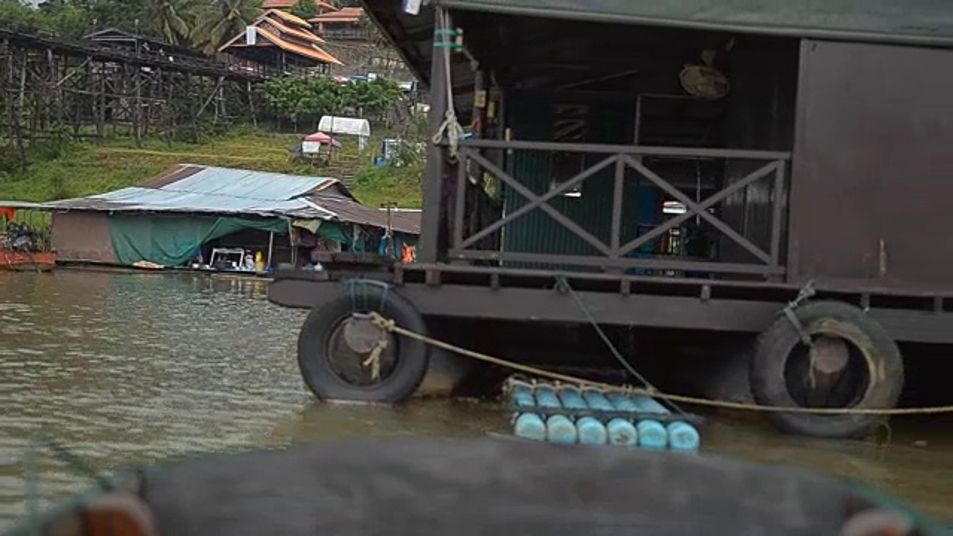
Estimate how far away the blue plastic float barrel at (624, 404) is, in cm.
669.1
